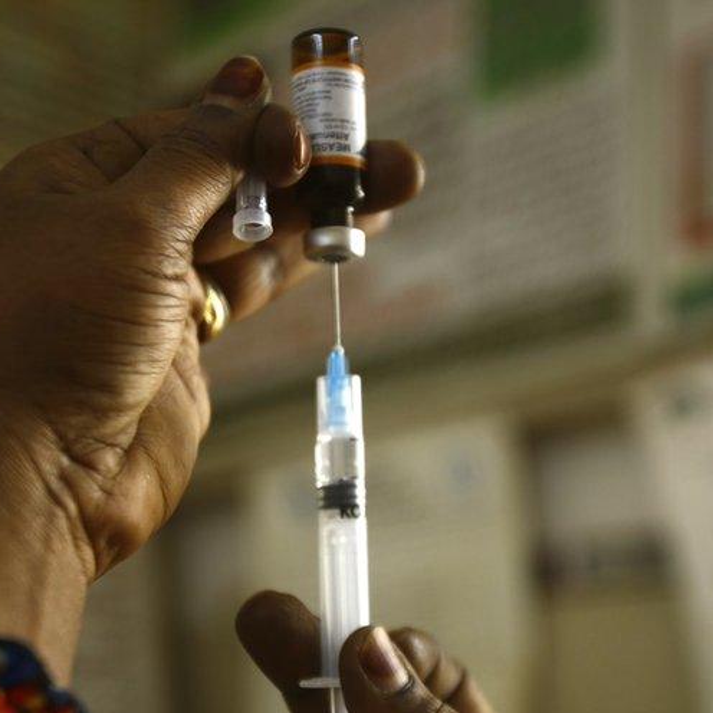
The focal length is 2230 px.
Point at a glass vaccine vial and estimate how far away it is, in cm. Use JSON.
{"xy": [332, 137], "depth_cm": 45.6}
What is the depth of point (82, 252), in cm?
40.7
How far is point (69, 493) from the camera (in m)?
0.41
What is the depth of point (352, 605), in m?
0.45
